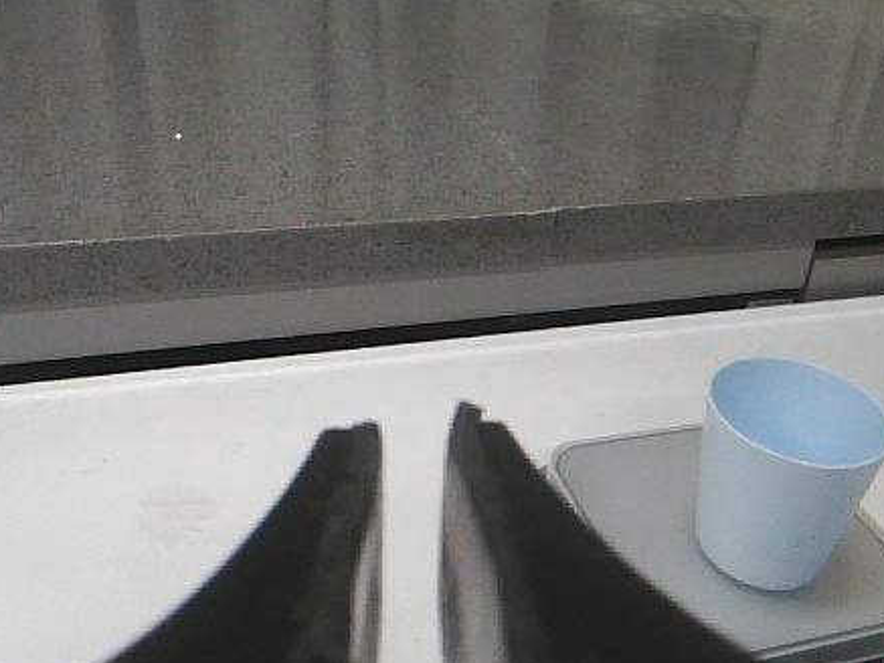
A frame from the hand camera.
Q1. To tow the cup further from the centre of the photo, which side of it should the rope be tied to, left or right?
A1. Right.

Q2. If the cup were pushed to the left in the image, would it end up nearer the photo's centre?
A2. Yes.

